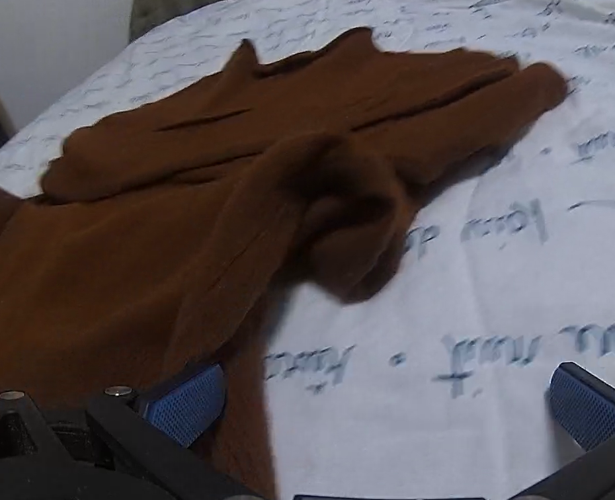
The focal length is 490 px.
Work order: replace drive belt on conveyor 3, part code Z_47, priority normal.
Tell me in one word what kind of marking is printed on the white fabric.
Writing
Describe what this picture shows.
A rumpled brown garment lies on white fabric printed with dark handwriting-style words, with the blue-tipped jaws of a black gripper in the foreground.
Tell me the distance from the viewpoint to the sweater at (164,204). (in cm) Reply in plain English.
The sweater at (164,204) sits 27 centimeters from the camera.
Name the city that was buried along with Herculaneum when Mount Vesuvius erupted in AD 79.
Pompeii was buried along with Herculaneum in that eruption.
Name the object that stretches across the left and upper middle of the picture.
a brown garment
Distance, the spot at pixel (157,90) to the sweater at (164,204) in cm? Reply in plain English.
The distance of the spot at pixel (157,90) from the sweater at (164,204) is about 36 centimeters.
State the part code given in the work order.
The part code in the work order is Z_47.
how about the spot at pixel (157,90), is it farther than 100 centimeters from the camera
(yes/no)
no
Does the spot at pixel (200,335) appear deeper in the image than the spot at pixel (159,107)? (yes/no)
no
